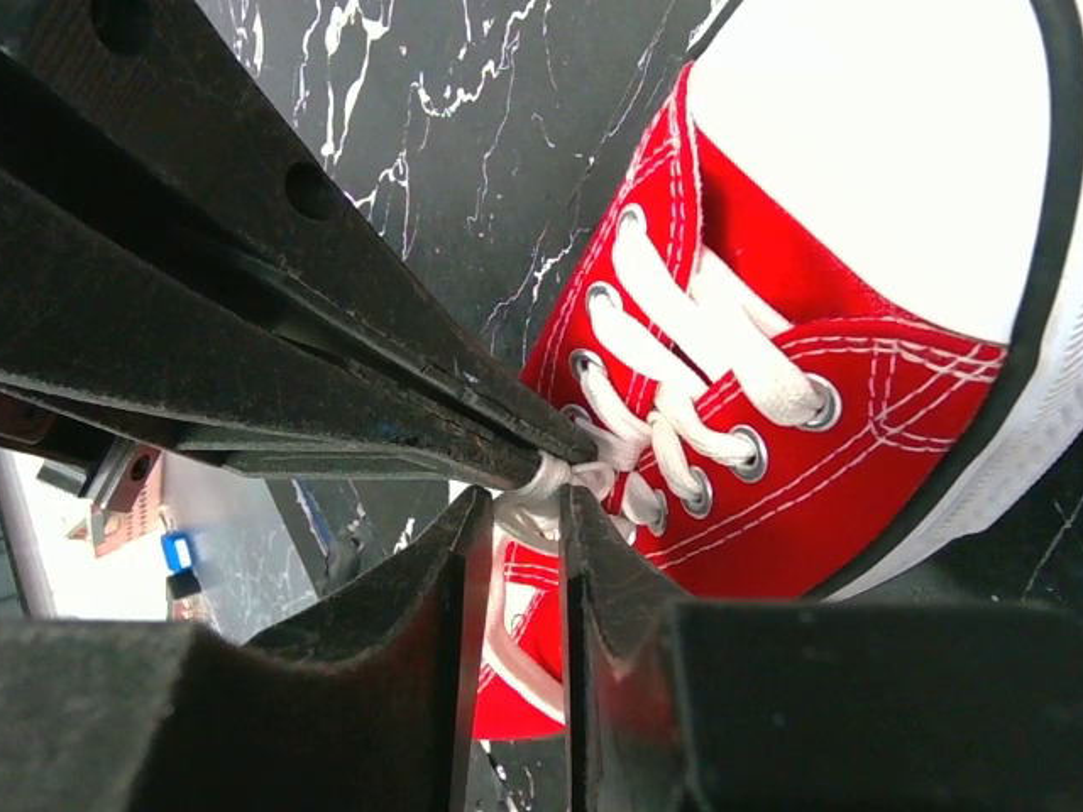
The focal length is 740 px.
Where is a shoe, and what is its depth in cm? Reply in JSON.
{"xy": [884, 263], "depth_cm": 10.0}
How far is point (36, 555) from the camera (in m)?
2.115
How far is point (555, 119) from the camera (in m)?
0.207
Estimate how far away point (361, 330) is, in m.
0.120
